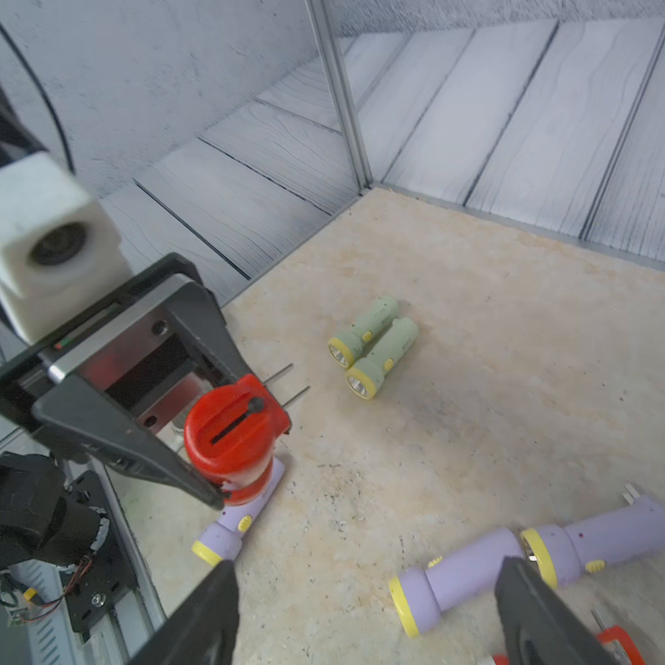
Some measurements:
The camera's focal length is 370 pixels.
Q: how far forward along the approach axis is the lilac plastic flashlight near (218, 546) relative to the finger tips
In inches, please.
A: 7.8in
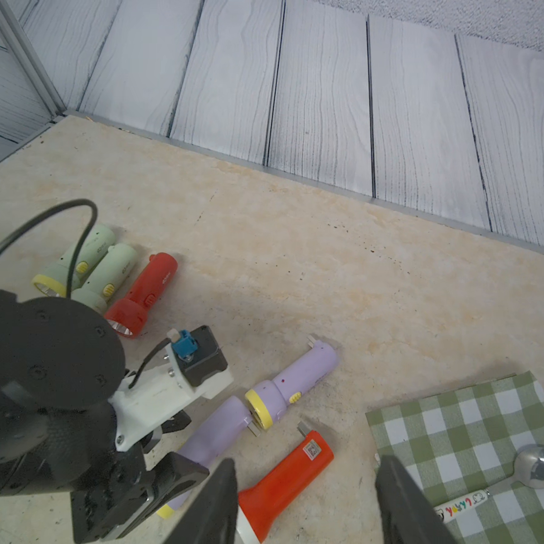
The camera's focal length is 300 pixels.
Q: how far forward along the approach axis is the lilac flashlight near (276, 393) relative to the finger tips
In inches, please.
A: 7.7in
